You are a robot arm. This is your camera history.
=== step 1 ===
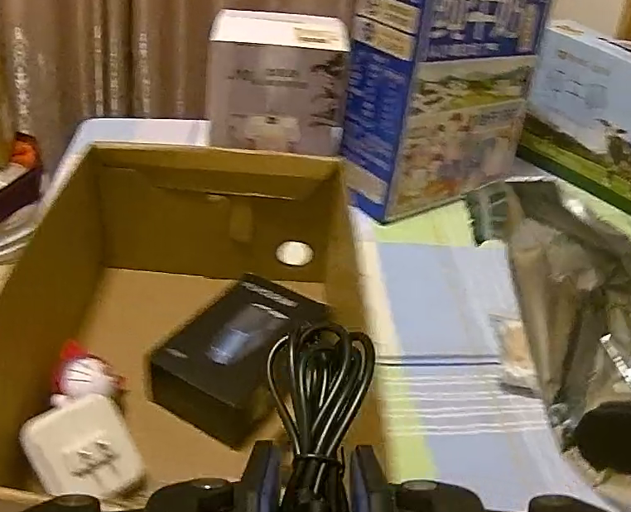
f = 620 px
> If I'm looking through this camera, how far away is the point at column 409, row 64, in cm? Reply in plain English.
Maybe 56.7 centimetres.
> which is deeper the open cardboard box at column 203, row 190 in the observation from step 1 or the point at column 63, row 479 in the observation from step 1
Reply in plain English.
The open cardboard box at column 203, row 190 in the observation from step 1 sits farther back.
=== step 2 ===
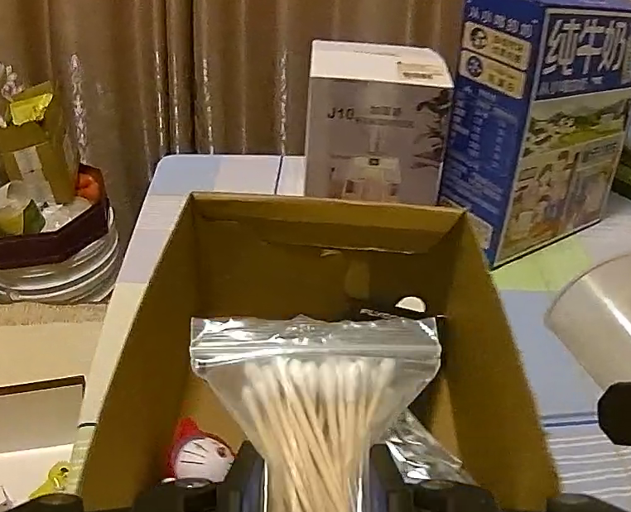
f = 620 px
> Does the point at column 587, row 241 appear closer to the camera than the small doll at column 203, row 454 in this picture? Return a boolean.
false
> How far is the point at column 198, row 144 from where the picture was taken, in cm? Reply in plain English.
Around 166.2 centimetres.
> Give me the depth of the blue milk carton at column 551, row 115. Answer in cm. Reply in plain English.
Approximately 54.6 centimetres.
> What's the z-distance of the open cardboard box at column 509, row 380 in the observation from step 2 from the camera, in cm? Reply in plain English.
Around 32.9 centimetres.
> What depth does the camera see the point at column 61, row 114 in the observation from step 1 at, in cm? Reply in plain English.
Estimated at 167.6 centimetres.
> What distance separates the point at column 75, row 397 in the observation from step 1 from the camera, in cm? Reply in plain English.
Looks like 36.6 centimetres.
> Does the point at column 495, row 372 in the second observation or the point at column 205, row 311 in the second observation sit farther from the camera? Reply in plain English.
It's the point at column 205, row 311 in the second observation.
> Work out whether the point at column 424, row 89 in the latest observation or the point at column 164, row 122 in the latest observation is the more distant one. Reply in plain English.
The point at column 164, row 122 in the latest observation, I'd say.
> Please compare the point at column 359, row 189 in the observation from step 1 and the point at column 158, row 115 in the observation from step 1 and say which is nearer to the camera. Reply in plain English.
The point at column 359, row 189 in the observation from step 1, I think.
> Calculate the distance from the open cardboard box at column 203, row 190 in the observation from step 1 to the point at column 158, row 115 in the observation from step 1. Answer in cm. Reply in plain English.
Estimated: 122.9 centimetres.
